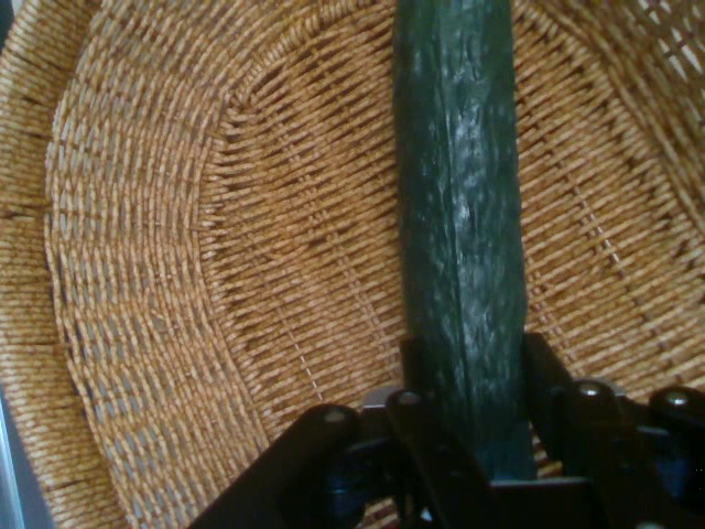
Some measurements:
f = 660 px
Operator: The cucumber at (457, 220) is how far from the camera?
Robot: 175 mm
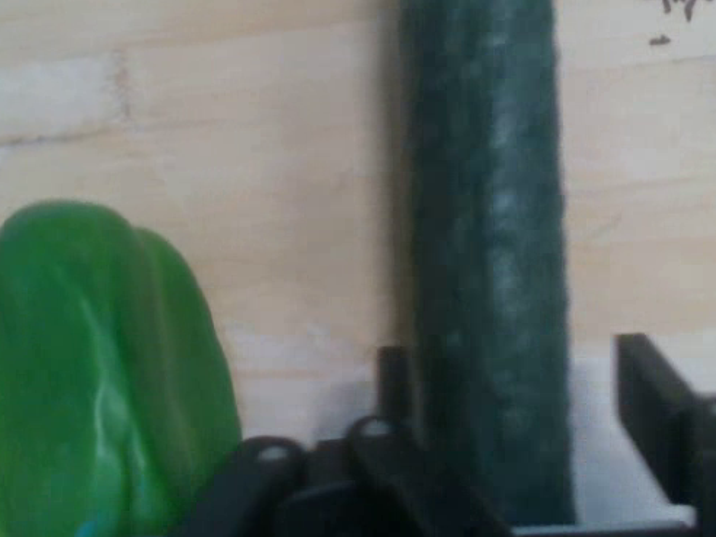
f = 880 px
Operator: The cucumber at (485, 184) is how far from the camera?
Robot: 172 mm
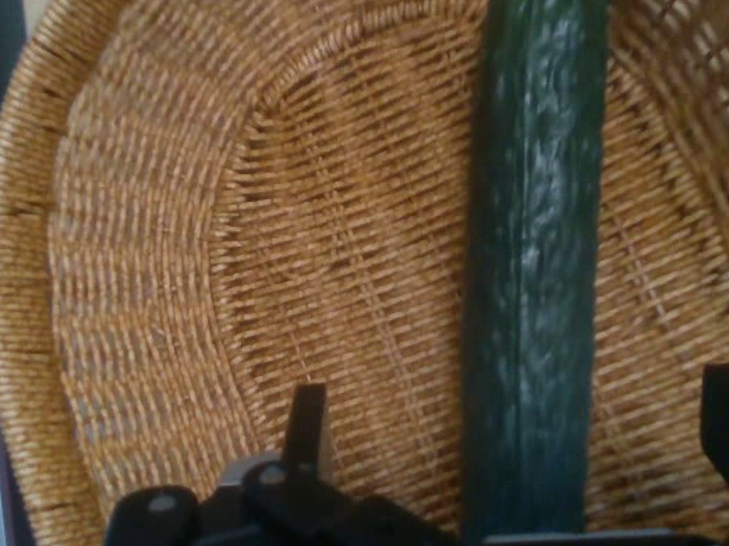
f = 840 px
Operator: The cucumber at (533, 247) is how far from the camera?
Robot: 235 mm
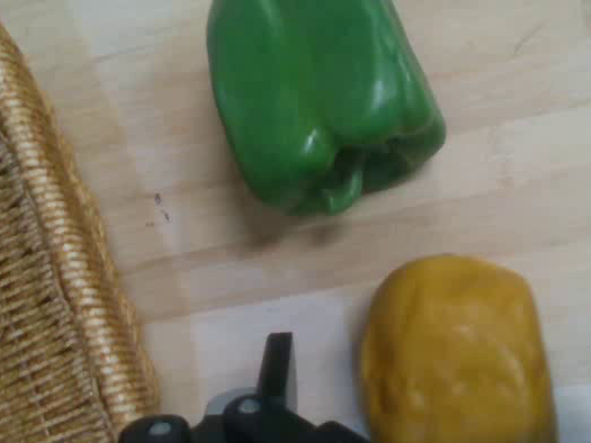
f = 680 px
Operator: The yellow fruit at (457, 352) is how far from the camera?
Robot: 206 mm
